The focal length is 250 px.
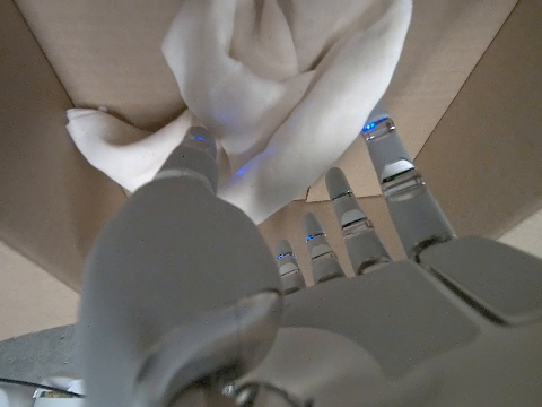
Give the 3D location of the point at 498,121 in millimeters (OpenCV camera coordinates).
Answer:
(155, -51, 179)

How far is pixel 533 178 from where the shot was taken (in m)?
0.158

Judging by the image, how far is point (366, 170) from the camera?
0.843ft

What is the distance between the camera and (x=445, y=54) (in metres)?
0.181

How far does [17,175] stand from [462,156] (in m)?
0.289

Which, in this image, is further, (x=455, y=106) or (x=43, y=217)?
(x=455, y=106)

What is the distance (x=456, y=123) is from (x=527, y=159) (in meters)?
0.059

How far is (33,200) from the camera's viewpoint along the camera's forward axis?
0.125m

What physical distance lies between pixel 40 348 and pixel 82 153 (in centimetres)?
77.2

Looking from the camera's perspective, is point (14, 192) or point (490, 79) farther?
point (490, 79)

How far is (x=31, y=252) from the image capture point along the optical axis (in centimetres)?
12.0

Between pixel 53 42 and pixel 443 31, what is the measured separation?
9.23 inches

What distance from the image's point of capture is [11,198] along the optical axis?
0.369ft

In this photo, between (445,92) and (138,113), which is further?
(445,92)

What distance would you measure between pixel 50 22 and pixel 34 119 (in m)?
0.048

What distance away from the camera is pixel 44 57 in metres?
0.144

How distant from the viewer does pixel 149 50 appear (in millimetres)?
151

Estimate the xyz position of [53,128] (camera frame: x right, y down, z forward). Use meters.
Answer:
(-0.130, -0.041, 0.147)

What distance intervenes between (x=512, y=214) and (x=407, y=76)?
11.0 centimetres

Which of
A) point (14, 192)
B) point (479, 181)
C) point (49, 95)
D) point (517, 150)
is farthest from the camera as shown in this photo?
point (479, 181)

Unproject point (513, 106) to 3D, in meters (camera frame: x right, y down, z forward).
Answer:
(0.156, -0.057, 0.170)

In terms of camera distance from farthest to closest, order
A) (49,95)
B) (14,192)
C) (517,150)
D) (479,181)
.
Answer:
1. (479,181)
2. (517,150)
3. (49,95)
4. (14,192)

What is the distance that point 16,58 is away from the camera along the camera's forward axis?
0.124 m
